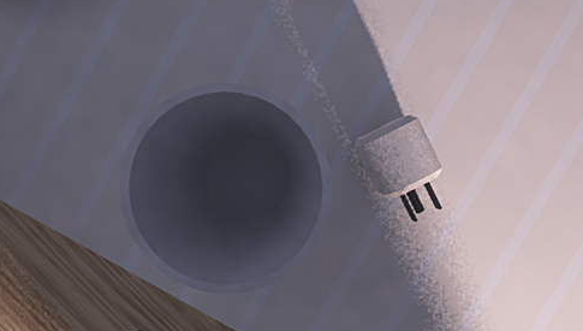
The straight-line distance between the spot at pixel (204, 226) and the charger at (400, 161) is 91mm.
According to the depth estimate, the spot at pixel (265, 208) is 250mm from the camera.
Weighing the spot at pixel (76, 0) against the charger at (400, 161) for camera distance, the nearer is the charger at (400, 161).
